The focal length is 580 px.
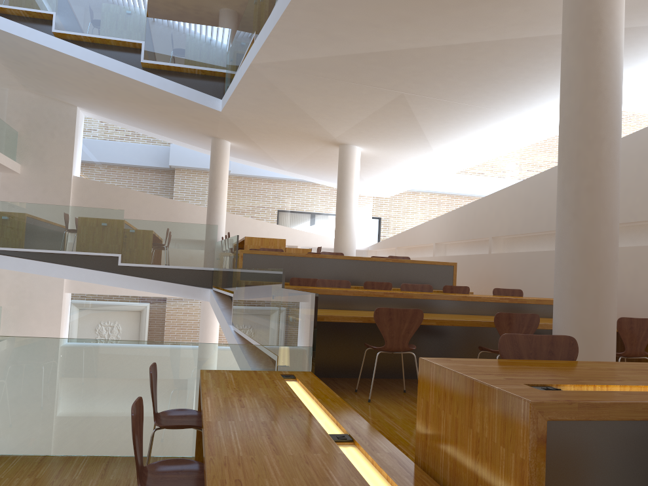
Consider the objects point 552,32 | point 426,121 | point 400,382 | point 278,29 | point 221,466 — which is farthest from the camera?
point 426,121

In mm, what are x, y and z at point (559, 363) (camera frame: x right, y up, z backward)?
(920, -469, -2268)

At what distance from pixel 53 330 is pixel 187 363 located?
11247 mm

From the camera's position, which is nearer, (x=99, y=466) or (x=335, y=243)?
(x=99, y=466)

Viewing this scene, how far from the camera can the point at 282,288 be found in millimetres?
5097

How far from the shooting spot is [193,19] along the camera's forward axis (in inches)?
552

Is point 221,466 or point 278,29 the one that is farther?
point 278,29

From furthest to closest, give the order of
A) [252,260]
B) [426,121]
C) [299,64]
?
[426,121]
[252,260]
[299,64]

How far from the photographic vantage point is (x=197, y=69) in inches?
411

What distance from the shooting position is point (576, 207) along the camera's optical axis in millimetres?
4180

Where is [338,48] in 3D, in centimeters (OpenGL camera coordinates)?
(16, 218, -652)

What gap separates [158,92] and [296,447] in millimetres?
9374

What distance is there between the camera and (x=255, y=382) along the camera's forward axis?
3.55m

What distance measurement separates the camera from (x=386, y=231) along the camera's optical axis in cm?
1455

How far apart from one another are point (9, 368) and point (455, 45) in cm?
506

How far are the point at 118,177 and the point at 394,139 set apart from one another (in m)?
7.69

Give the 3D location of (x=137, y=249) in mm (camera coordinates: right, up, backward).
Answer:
(-3219, -108, -10035)

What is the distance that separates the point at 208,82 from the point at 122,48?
161 centimetres

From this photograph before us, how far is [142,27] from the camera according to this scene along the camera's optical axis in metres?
10.2

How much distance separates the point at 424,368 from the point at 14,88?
1450 centimetres

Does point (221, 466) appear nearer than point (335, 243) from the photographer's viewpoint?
Yes

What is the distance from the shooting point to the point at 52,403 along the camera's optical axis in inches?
150

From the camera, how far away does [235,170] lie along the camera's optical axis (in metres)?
15.2
